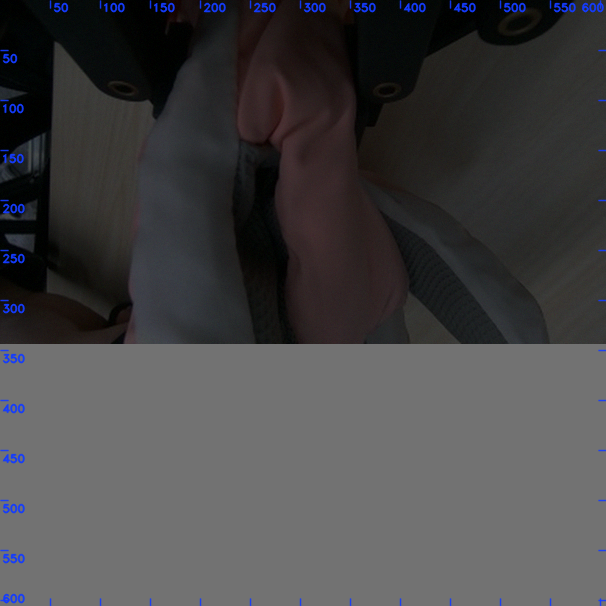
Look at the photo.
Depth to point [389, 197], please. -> It's 0.09 metres away.
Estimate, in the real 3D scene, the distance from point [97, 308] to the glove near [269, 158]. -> Somewhere around 0.32 metres.
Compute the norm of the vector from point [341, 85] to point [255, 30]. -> Best guess: 0.02 metres.
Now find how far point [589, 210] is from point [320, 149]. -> Roughly 0.14 metres.
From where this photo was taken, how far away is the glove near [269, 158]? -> Somewhere near 0.07 metres.
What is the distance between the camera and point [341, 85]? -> 0.07 metres from the camera.
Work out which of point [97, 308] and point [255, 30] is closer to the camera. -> Going with point [255, 30].
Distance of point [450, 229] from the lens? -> Estimated at 0.08 metres.
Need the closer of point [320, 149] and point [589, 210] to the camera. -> Closer: point [320, 149]
